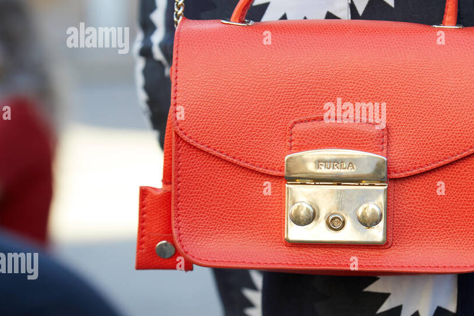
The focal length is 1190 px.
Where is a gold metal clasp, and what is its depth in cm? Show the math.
Location: (336, 197)
Edge pixels: (286, 190), (385, 204)
Apparent size = √((385 - 286)² + (204 - 190)²) = 100 px
True size ≈ 5.1 cm
Distance = focal length · true size / apparent size = 1190 · 5.1 / 100 = 60.7 cm
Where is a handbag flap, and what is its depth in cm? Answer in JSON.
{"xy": [334, 77], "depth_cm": 60.5}
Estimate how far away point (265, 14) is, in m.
0.638
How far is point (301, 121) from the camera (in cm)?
60.6
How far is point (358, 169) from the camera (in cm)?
59.8
